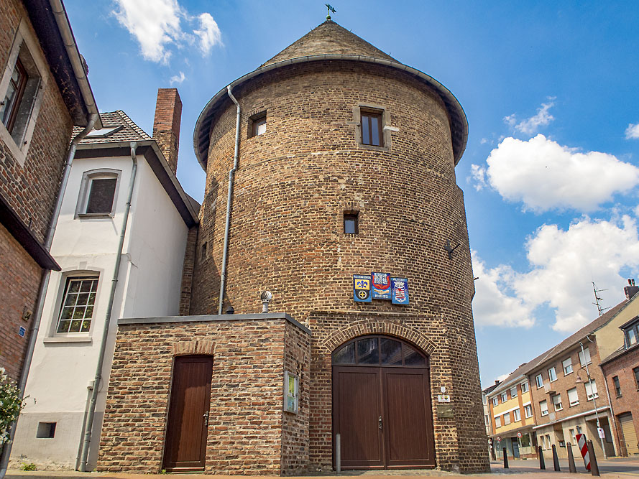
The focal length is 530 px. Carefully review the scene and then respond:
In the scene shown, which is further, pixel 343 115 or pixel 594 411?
pixel 594 411

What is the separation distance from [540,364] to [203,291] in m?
34.4

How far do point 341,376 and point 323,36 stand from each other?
1166 centimetres

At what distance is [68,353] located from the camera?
11942 millimetres

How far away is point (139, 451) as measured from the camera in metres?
10.4

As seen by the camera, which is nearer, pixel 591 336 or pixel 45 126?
pixel 45 126

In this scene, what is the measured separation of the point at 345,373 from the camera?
12.5 meters

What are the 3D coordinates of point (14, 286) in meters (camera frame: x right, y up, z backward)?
(-4.61, -0.71, -8.11)

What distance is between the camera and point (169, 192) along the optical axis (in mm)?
15849

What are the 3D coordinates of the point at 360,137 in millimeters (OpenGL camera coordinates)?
(1193, 2965, -15346)

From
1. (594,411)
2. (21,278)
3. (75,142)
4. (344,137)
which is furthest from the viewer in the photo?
(594,411)

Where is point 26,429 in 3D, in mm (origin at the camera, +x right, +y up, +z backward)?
(-6195, -4009, -11314)

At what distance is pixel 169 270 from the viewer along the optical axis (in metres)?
15.6

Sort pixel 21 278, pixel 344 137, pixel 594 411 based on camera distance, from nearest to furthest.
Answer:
1. pixel 21 278
2. pixel 344 137
3. pixel 594 411

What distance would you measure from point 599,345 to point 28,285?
110 feet

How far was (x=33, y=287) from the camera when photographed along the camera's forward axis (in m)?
8.70

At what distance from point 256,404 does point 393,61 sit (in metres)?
11.2

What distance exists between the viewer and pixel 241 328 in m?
10.9

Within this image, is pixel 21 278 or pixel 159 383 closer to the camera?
pixel 21 278

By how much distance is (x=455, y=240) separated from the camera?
1530cm

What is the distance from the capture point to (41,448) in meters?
11.2

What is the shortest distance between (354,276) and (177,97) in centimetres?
1018

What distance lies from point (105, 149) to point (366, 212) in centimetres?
704
